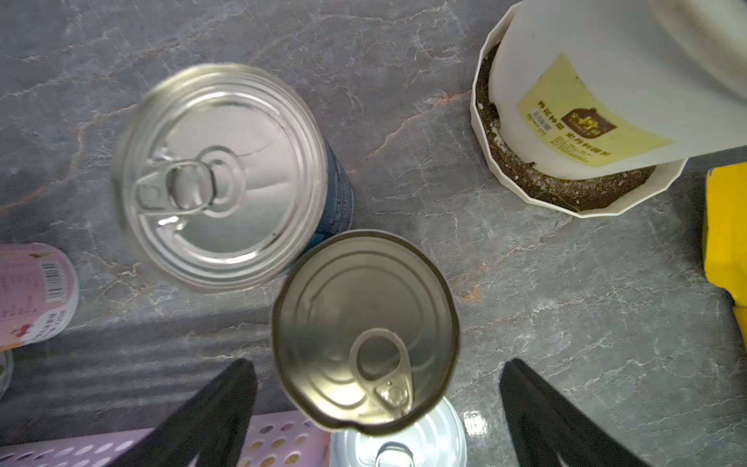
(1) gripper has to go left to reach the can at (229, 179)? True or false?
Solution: true
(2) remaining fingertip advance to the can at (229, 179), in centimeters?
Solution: Looking down the gripper's axis, the fingertips are behind the can at (229, 179) by 3.9 cm.
